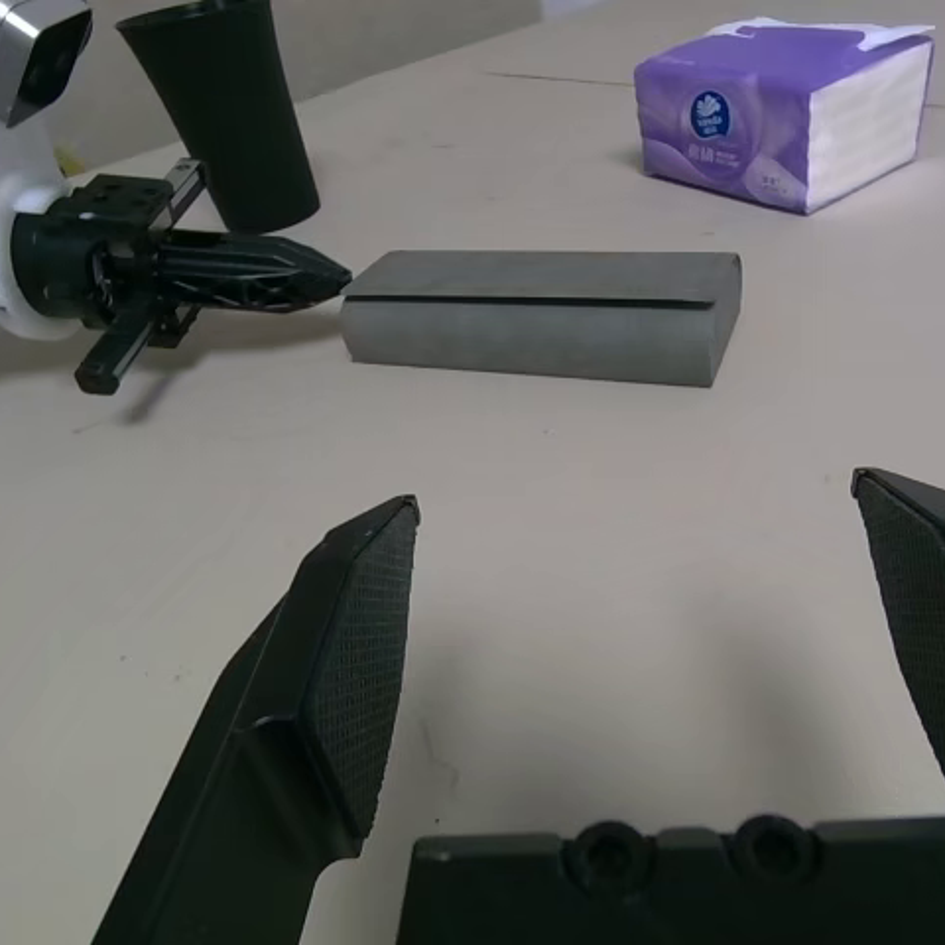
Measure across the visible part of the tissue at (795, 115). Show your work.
Actual span ≈ 14.9 cm
Edge pixels: (639, 108), (920, 122)
Span in the image = √((920 − 639)² + (122 − 108)²) = 281 px
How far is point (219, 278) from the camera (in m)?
0.31
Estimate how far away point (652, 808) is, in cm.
16.0
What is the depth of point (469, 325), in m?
0.30
